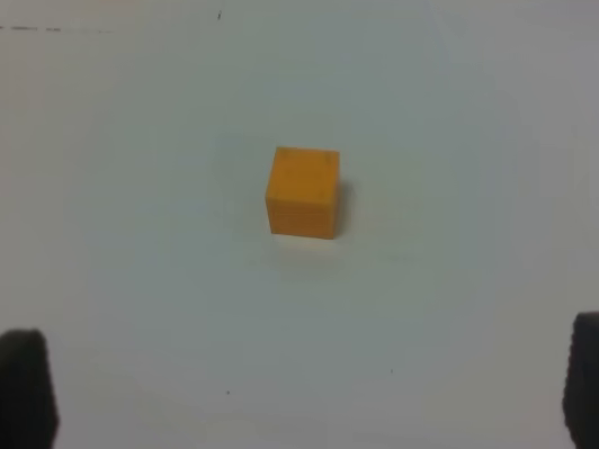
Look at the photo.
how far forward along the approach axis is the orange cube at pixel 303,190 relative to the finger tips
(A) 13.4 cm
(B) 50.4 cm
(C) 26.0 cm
(C) 26.0 cm
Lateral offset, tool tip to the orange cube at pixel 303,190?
Right by 1.2 cm
